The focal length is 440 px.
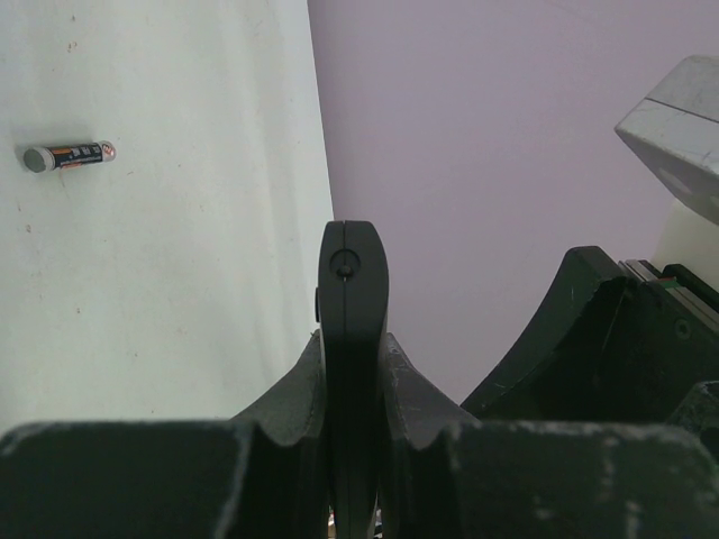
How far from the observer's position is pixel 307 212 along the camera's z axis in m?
0.544

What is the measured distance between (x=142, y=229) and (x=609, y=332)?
228 mm

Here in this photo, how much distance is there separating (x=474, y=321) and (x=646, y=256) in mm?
280

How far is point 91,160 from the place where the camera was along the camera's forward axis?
197 mm

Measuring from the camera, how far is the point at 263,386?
377mm

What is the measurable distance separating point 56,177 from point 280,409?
0.555 feet

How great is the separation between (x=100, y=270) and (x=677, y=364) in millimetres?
231

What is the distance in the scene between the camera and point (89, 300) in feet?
0.656

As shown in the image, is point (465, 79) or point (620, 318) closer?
point (620, 318)

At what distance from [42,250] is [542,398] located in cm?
20.3

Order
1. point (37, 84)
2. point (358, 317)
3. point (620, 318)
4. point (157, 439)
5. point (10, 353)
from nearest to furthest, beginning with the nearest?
point (157, 439)
point (358, 317)
point (620, 318)
point (10, 353)
point (37, 84)

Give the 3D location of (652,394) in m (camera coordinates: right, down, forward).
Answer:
(0.084, 0.035, 0.127)

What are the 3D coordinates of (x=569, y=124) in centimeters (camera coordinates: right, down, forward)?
(31.2, -22.6, 66.1)

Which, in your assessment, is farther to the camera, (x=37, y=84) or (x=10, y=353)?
(x=37, y=84)

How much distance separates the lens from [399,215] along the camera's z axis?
0.727 metres

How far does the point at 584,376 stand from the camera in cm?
15.1

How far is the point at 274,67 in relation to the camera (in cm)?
46.7

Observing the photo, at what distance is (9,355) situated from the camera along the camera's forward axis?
161 millimetres

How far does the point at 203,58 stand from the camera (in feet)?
1.057

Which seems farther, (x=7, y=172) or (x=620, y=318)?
(x=7, y=172)

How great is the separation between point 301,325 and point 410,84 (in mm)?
434

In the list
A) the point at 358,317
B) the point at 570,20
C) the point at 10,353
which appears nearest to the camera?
the point at 358,317

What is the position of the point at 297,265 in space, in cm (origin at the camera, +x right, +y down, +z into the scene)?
(-7.4, -0.8, 48.9)
